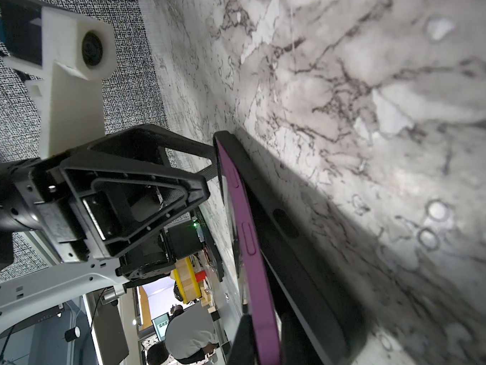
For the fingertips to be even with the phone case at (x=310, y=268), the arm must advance 1.3 centimetres.
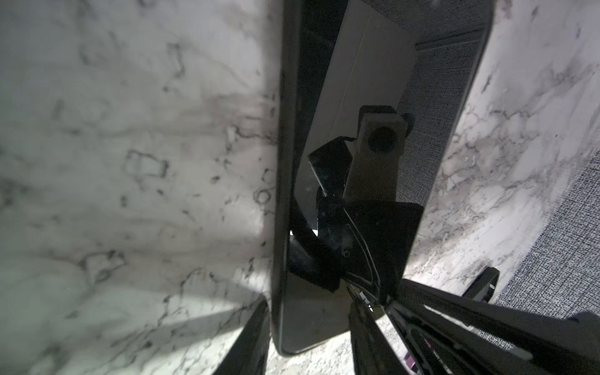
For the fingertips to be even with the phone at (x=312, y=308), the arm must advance 0.8 centimetres.
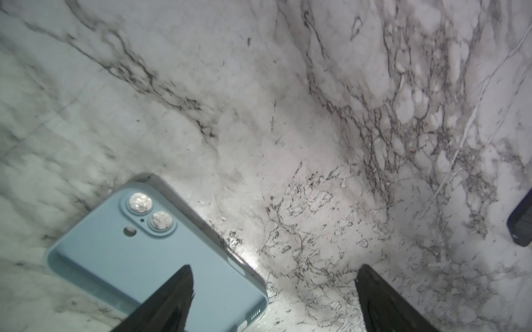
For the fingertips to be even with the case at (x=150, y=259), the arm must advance 3.5 centimetres.
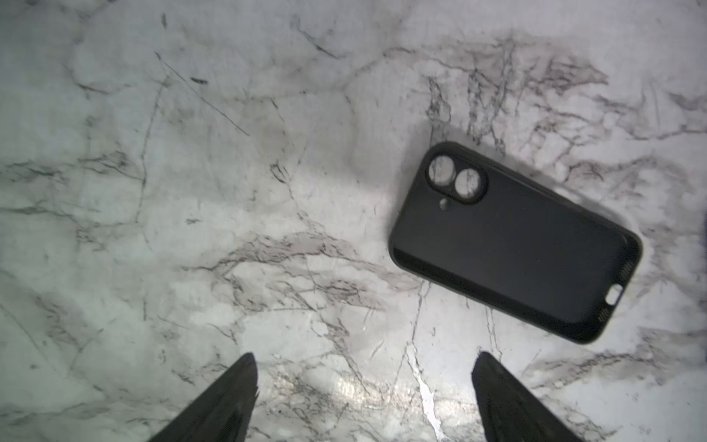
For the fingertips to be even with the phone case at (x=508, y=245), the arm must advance 7.2 centimetres.
